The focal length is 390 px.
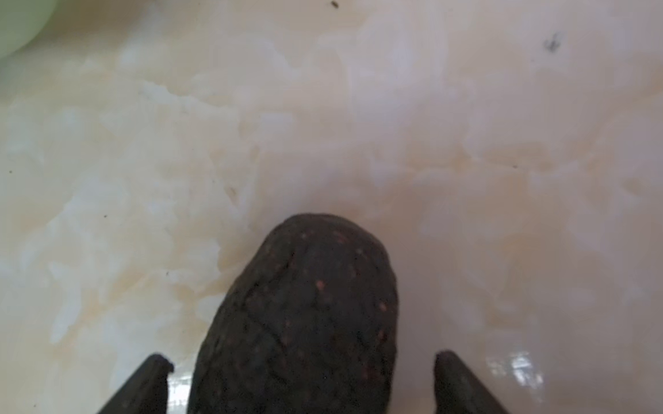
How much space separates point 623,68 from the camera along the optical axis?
0.367 ft

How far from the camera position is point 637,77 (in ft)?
0.37

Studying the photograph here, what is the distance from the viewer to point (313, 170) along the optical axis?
4.79 inches

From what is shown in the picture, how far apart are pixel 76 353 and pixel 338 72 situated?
12.7cm

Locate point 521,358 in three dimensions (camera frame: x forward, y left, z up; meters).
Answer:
(0.121, -0.053, -0.039)

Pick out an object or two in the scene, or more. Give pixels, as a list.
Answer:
- dark avocado (293, 383)

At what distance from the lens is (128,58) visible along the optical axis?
123 millimetres

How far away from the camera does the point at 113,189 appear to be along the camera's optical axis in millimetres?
128

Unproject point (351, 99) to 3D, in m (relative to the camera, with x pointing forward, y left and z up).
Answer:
(0.119, -0.006, 0.032)

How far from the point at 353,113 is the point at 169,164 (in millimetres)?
63

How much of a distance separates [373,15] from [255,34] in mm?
38

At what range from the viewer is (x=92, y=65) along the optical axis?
0.409 feet

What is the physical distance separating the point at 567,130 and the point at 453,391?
76mm

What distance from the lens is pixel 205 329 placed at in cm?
12.9

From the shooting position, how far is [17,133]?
13.0 cm
